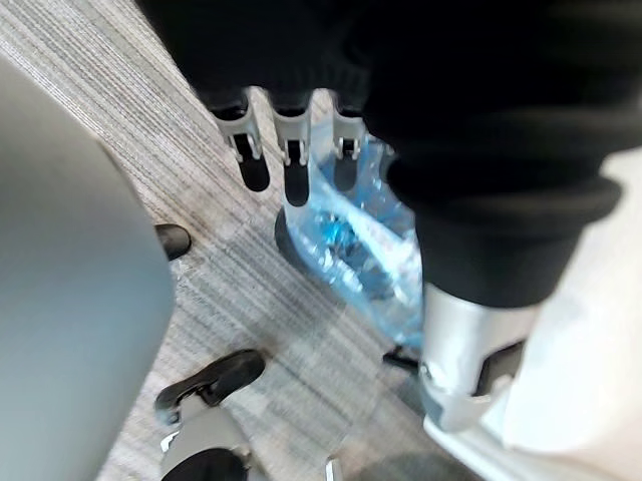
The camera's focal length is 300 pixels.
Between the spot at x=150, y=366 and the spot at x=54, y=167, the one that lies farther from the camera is the spot at x=150, y=366.
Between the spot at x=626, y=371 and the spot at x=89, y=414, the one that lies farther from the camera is the spot at x=626, y=371.
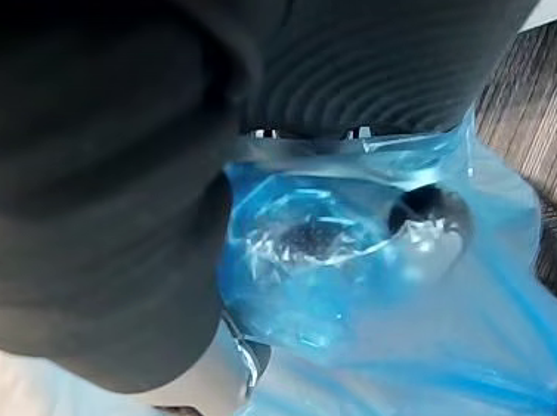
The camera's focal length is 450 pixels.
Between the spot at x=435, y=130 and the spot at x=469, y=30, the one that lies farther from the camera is the spot at x=435, y=130.
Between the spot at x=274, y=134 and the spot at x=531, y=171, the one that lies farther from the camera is the spot at x=531, y=171.
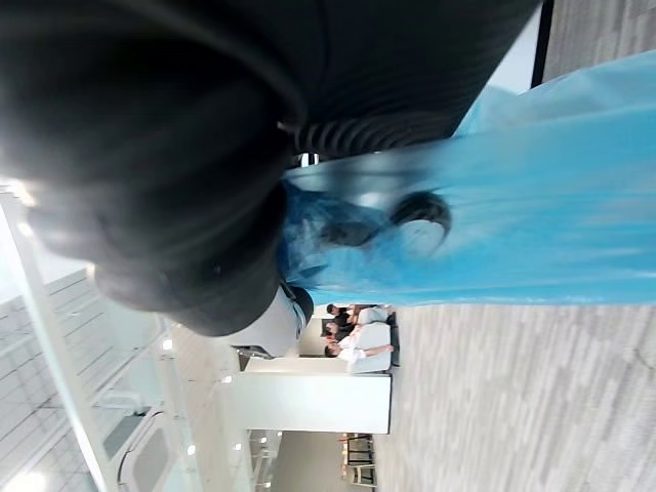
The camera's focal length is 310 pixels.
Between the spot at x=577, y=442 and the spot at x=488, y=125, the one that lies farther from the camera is the spot at x=577, y=442.
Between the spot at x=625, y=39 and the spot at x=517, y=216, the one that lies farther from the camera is the spot at x=625, y=39.
